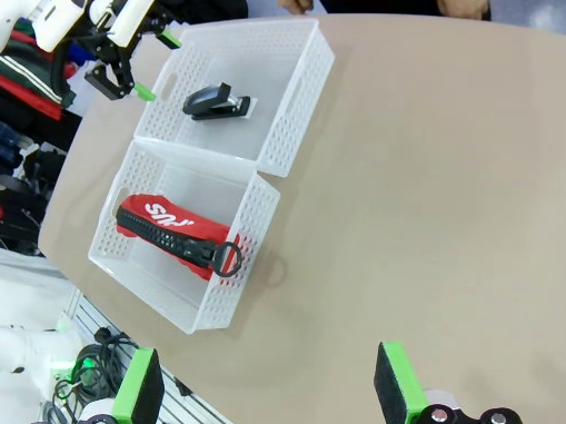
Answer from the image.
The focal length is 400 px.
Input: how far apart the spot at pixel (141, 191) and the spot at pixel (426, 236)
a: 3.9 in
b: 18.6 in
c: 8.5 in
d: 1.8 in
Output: b
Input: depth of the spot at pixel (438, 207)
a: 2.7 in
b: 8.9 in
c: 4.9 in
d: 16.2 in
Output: d
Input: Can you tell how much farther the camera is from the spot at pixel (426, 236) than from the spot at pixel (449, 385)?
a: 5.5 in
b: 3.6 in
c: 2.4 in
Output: c
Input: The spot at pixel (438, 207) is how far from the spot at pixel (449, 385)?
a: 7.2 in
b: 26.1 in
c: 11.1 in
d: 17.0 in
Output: a
